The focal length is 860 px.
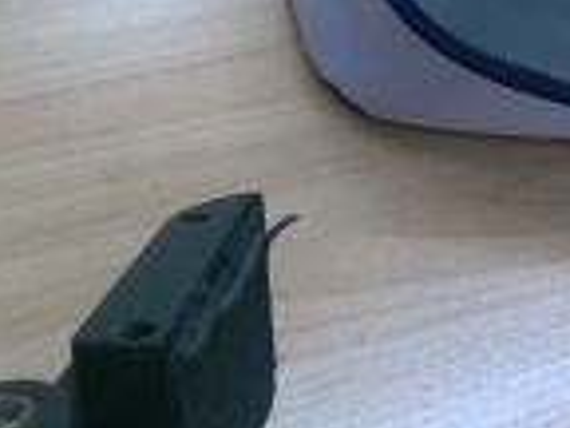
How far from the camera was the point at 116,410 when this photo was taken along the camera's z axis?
8.0 cm

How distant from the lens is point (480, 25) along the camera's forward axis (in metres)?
0.239

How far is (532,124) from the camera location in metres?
0.205

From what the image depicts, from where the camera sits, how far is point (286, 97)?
0.758 feet

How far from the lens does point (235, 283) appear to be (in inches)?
3.74

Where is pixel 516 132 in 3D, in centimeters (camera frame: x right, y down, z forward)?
(5.9, -2.1, 21.3)

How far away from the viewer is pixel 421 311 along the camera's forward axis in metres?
0.195

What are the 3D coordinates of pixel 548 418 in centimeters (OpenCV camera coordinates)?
(5.8, 4.5, 18.1)

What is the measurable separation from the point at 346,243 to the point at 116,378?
0.130 metres

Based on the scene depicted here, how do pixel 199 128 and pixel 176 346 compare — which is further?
pixel 199 128

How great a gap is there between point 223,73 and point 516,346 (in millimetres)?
104

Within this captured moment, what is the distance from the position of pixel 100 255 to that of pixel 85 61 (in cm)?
5.9

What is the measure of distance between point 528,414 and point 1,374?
0.109 metres

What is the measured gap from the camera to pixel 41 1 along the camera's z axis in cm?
24.3

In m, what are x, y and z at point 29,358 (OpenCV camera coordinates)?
(-0.050, 0.029, 0.182)

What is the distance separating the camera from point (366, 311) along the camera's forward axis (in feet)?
0.636

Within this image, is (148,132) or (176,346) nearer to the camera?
(176,346)

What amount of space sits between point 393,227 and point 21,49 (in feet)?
0.338

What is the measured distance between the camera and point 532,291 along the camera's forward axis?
0.660 ft

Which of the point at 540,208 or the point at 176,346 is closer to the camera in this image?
the point at 176,346

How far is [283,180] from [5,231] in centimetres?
6.2
